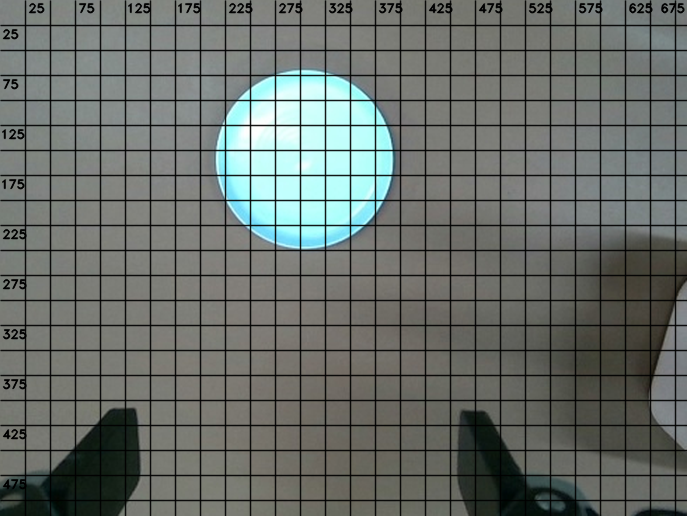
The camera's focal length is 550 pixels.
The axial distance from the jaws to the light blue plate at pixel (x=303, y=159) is 43.1 cm.
